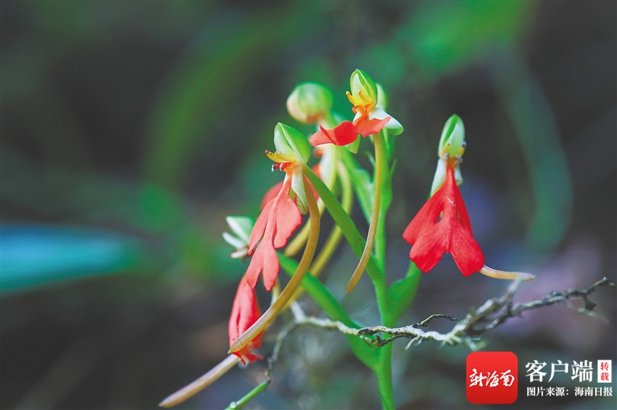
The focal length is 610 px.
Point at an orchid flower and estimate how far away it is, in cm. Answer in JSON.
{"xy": [279, 206], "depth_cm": 13.8}
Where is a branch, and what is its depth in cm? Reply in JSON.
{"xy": [468, 323], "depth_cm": 13.6}
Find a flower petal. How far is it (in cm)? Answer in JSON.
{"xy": [244, 319], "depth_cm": 14.6}
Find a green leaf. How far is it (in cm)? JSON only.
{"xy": [404, 290], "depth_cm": 14.8}
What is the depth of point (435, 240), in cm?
13.3
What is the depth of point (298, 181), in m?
0.137
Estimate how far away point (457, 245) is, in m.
0.131
